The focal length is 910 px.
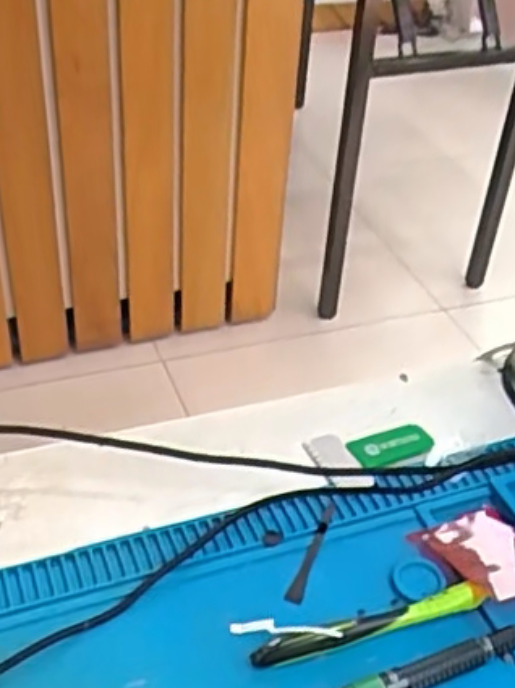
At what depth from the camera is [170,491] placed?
45.2 cm

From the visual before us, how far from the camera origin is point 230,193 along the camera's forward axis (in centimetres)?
167.6

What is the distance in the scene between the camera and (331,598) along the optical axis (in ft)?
1.346

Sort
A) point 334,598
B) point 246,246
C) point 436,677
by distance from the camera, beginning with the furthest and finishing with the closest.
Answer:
1. point 246,246
2. point 334,598
3. point 436,677

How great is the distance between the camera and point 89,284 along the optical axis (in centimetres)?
171.2

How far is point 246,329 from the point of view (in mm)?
1817

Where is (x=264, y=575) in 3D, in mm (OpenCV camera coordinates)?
(3, 107, 419)

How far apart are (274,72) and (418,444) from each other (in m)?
1.174

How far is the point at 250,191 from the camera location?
1691 mm

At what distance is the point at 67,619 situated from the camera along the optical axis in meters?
0.394

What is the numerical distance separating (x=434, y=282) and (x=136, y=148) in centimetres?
76.8

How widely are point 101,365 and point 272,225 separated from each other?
1.388 ft

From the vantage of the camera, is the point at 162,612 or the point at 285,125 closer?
the point at 162,612

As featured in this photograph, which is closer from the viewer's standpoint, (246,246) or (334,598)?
(334,598)

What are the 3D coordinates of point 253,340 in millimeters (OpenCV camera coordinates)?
(-8, -6, 1804)

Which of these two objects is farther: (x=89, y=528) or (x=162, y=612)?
(x=89, y=528)

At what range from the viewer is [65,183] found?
1621 mm

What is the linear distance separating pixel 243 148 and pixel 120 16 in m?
0.390

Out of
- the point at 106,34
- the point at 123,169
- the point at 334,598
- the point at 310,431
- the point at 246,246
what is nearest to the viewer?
the point at 334,598

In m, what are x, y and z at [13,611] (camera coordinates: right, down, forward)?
(-0.106, 0.117, 0.394)

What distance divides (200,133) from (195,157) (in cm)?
4.9

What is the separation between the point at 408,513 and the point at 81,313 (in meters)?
1.368

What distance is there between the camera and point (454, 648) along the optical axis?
38.2cm
